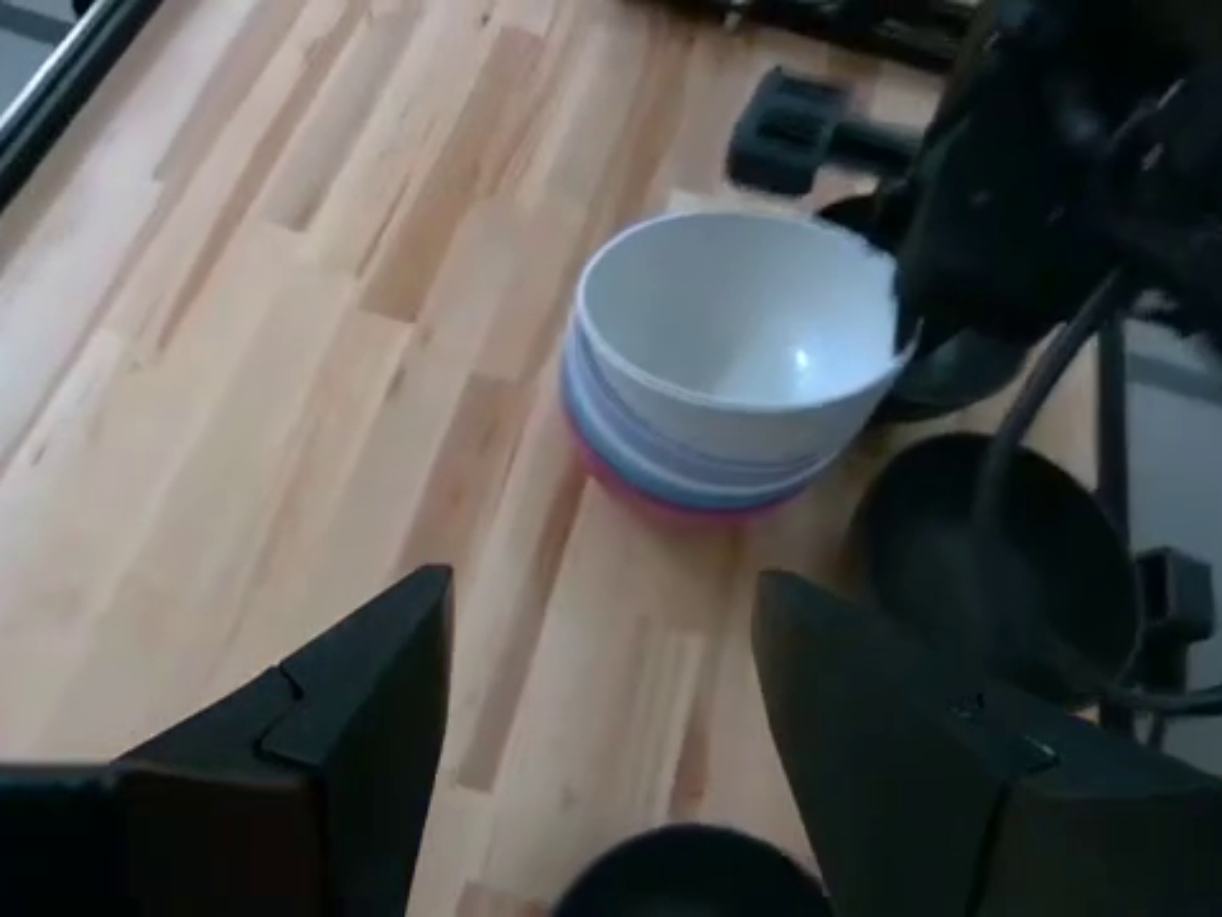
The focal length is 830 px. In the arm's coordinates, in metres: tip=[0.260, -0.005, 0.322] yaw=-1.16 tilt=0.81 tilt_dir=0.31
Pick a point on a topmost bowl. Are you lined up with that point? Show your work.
Topmost bowl: at (737, 317)
Spot straight below the gripper: (496, 797)
Gap right in the picture ≈ 0.111 m
Gap up in the picture ≈ 0.219 m
Picture right, in the arm's axes = (cos(yaw), sin(yaw)) = (cos(-1.16), sin(-1.16)) = (0.399, -0.917)
Picture up, in the arm's axes = (-sin(yaw), cos(yaw)) = (0.917, 0.399)
Move = gap right × picture right + gap up × picture up = 0.111 × (0.399, -0.917) + 0.219 × (0.917, 0.399) = (0.245, -0.014) m
Goal = tip + move = (0.260, -0.005) + (0.245, -0.014) = (0.505, -0.019) m
Distance to move = √(0.245² + (-0.014)²) = 0.245 m
Lined up (within 0.02 m)? 0.245 ≥ 0.02, so no
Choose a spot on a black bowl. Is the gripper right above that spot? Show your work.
Black bowl: at (1060, 556)
Spot straight below the gripper: (496, 797)
Gap right in the picture ≈ 0.304 m
Gap up in the picture ≈ 0.121 m
Picture right, in the arm's axes = (cos(yaw), sin(yaw)) = (cos(-1.16), sin(-1.16)) = (0.399, -0.917)
Picture up, in the arm's axes = (-sin(yaw), cos(yaw)) = (0.917, 0.399)
Move = gap right × picture right + gap up × picture up = 0.304 × (0.399, -0.917) + 0.121 × (0.917, 0.399) = (0.232, -0.230) m
Goal = tip + move = (0.260, -0.005) + (0.232, -0.230) = (0.492, -0.235) m
Distance to move = √(0.232² + (-0.230)²) = 0.327 m
Lined up (within 0.02 m)? 0.327 ≥ 0.02, so no
